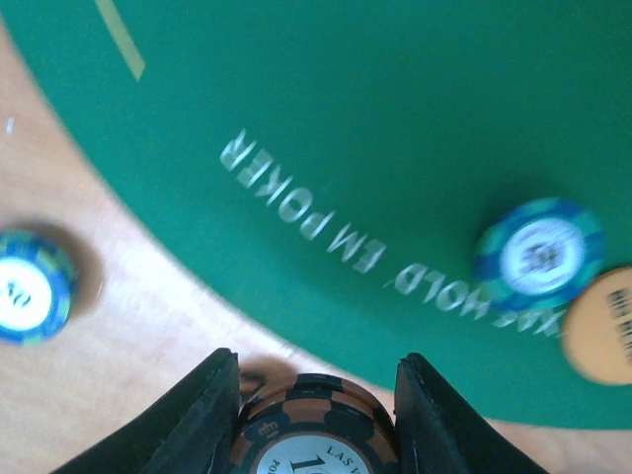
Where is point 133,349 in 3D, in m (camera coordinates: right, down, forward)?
(-0.076, 0.047, 0.161)

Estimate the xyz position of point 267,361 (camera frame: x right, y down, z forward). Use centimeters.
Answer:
(-2.1, 5.2, 16.1)

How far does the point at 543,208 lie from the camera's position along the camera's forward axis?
0.132 m

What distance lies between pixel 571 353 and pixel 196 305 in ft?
0.501

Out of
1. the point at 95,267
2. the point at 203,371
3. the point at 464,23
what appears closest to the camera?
the point at 203,371

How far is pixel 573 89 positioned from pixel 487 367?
0.364 feet

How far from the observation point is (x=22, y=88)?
0.454 ft

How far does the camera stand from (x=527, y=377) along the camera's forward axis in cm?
16.0

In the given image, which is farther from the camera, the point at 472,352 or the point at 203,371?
the point at 472,352

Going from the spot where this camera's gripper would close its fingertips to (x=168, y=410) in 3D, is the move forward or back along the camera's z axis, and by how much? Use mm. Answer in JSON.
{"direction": "back", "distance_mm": 35}

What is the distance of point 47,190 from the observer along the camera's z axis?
0.146 m

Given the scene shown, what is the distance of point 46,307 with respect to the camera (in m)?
0.142

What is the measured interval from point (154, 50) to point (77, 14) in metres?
0.028

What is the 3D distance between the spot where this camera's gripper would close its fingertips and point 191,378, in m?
0.035

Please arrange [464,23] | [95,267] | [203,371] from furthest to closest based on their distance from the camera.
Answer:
[95,267] → [464,23] → [203,371]

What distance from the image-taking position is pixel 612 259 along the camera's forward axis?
0.149 metres

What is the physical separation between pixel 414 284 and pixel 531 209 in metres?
0.049

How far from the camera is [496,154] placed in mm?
141

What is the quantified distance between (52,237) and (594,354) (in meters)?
0.221

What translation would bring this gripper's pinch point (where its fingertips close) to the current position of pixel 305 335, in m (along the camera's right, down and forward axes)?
(-0.006, 0.006, 0.061)

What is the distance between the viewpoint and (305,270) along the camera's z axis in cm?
15.1

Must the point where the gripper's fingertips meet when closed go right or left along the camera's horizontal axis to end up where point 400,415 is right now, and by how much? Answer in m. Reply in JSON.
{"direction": "right", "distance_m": 0.017}

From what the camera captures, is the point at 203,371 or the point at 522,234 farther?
the point at 522,234

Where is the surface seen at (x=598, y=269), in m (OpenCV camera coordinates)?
(0.110, 0.013, 0.149)

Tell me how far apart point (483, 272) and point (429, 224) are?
2.6cm

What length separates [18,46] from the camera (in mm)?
134

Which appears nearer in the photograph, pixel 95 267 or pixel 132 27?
pixel 132 27
